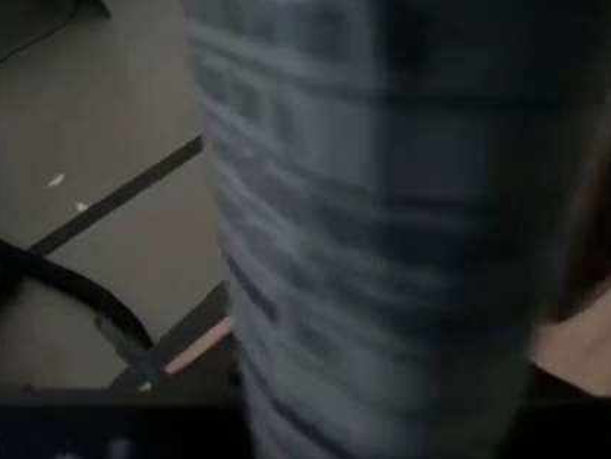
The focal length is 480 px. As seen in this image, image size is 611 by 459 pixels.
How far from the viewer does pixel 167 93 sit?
183.8 centimetres

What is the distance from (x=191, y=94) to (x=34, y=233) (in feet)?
2.476

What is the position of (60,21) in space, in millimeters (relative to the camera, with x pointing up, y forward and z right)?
(982, 2194, -1156)

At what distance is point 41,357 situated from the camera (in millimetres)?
1250

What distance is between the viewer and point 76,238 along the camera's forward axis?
147.3cm

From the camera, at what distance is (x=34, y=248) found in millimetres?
1465

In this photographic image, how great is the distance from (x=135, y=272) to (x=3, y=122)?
0.971m

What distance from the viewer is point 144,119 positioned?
1764mm

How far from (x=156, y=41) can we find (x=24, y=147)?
722 mm

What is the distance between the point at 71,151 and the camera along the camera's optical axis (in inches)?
66.81

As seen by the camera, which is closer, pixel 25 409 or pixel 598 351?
pixel 25 409

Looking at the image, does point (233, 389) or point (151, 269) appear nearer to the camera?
point (233, 389)

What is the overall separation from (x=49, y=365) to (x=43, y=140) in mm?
910

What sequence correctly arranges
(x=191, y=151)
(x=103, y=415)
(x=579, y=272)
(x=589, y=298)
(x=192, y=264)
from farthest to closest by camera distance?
(x=191, y=151) → (x=192, y=264) → (x=589, y=298) → (x=579, y=272) → (x=103, y=415)

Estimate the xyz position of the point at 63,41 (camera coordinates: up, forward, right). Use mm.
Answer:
(850, 2110, -1096)

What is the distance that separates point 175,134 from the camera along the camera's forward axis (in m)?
1.703

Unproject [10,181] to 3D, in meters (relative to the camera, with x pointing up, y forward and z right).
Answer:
(0.169, 1.638, -1.031)

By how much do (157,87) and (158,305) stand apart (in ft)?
3.178

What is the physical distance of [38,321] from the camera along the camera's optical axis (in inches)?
51.60

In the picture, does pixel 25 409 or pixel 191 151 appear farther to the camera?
pixel 191 151

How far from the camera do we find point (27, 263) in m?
1.398

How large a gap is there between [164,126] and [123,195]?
0.326m

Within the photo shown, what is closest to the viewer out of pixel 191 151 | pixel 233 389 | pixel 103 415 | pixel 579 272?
pixel 103 415
